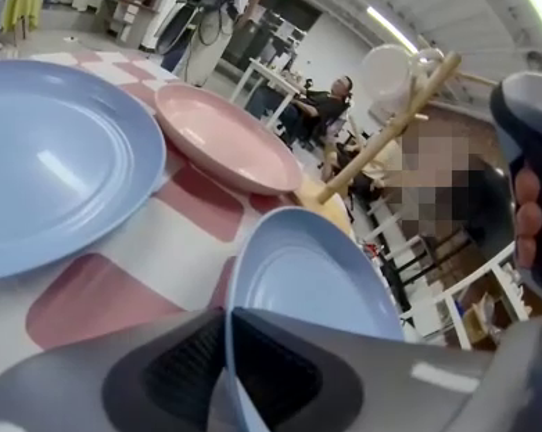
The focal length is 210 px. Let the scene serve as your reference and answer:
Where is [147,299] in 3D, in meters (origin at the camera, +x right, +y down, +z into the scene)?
(-0.076, 0.055, 0.112)

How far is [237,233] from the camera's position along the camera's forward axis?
0.207 meters

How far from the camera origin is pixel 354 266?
0.882 feet

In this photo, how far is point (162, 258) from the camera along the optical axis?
13.6 centimetres

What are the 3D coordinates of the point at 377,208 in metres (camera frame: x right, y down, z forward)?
(1.925, -0.128, 3.710)

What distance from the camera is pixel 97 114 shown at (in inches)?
6.20

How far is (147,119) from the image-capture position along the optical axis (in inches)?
6.55

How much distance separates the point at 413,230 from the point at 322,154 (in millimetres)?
2512

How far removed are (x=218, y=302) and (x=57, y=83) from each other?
11.17 inches

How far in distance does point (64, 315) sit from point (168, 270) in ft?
0.241

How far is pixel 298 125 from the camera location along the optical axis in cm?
231.6

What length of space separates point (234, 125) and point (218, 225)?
10.48 inches

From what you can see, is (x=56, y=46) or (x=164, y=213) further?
(x=56, y=46)

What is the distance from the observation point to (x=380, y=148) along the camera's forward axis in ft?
1.030

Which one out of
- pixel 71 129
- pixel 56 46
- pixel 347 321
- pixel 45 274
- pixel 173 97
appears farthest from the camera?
pixel 56 46

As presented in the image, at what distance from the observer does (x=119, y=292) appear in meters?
0.102

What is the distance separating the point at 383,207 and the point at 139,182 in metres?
4.065

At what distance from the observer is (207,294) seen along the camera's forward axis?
0.144 m

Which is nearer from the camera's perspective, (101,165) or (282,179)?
(101,165)

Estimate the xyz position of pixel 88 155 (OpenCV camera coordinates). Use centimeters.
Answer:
(-15.5, -5.3, 13.1)

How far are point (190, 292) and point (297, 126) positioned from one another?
97.71 inches

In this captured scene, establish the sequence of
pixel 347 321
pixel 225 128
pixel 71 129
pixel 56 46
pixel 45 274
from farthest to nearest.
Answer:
pixel 56 46 → pixel 225 128 → pixel 347 321 → pixel 71 129 → pixel 45 274

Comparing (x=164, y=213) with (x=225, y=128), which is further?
(x=225, y=128)
